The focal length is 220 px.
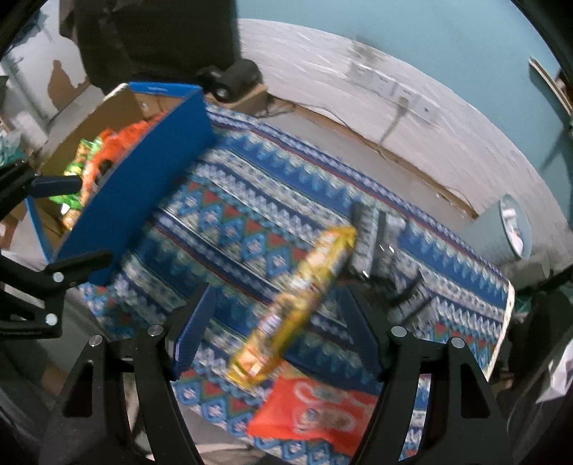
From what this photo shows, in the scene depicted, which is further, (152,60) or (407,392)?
(152,60)

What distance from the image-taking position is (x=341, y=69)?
61.1cm

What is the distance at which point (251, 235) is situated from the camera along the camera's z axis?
289 millimetres

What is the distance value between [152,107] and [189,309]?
433 mm

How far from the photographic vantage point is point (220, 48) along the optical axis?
649mm

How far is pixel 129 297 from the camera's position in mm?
236

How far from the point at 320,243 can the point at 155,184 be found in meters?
0.239

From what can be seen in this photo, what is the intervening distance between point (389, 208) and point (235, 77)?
79.2 centimetres

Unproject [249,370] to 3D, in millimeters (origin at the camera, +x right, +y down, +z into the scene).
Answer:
(-28, 143, 194)

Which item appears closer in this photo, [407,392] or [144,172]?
[407,392]

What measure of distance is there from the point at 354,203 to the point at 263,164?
0.144 meters

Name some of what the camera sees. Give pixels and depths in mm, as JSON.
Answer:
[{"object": "blue patterned cloth", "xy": [251, 229], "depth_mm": 292}, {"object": "long yellow foil snack packet", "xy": [299, 300], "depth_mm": 227}, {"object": "orange-red snack bag", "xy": [315, 415], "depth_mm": 171}]

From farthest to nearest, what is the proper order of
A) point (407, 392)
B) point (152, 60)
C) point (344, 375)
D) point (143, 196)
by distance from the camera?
point (152, 60)
point (143, 196)
point (344, 375)
point (407, 392)

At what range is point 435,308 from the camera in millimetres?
255

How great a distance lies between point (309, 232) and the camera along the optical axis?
0.971ft

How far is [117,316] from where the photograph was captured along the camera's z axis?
0.224 m

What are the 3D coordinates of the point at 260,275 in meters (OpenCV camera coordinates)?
(-0.021, 0.055, 0.275)

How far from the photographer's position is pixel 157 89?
0.285 metres
